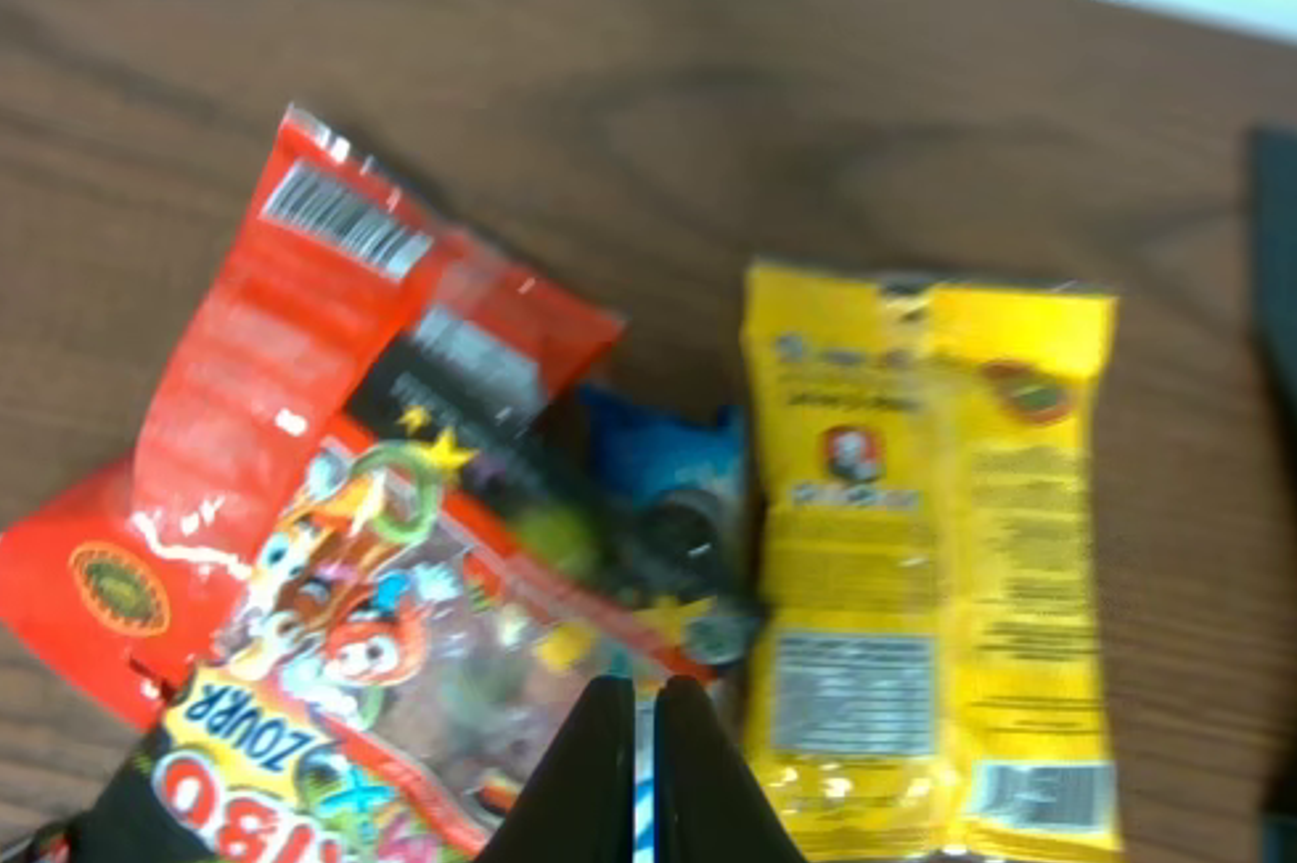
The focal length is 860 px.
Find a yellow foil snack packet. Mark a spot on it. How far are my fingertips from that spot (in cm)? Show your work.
Where the fingertips would meet: pixel (629, 720), depth ≈ 9.5 cm
Yellow foil snack packet: pixel (925, 724), depth ≈ 23.0 cm
Ahead = object depth − fingertip depth = 23.0 − 9.5 = 13.5 cm
Right of the fingertips ≈ 7.8 cm
Down from the fingertips ≈ 4.9 cm
Straight-line distance = √(ahead² + right² + down²) = √(13.5² + 7.8² + 4.9²) = 16.3 cm
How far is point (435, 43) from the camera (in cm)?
29.0
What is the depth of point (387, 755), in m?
0.200
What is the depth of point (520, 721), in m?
0.196
